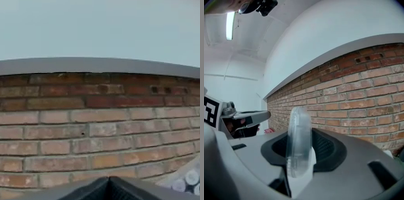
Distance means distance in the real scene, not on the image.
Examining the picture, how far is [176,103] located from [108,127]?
1.158 feet

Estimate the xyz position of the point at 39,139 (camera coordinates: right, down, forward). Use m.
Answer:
(-0.222, 0.145, 0.466)

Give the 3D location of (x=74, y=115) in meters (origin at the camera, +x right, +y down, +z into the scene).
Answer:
(-0.099, 0.060, 0.515)

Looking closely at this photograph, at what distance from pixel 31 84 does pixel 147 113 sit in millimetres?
505

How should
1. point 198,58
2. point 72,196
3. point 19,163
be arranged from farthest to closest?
point 198,58 → point 19,163 → point 72,196

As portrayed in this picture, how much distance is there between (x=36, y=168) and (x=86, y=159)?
0.593ft

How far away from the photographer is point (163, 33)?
57.2cm

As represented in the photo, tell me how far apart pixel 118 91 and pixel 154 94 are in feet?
0.564

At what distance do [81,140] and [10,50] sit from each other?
423 mm

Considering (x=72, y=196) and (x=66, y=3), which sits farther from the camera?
(x=66, y=3)

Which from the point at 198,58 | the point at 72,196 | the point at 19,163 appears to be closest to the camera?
the point at 72,196

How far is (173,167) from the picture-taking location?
0.474 metres

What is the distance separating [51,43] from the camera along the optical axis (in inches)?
18.19

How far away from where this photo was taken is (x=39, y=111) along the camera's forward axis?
50.7cm

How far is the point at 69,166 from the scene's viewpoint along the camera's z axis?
0.439 m

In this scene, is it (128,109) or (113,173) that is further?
(128,109)

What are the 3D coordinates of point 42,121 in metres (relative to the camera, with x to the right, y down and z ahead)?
(-0.218, 0.078, 0.493)

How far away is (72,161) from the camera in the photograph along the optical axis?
1.464ft

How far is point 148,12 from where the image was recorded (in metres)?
0.632

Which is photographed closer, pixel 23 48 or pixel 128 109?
pixel 23 48

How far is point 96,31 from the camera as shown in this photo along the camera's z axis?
1.674 feet

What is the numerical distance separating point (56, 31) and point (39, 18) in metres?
0.126

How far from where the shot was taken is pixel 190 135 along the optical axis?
0.538 m
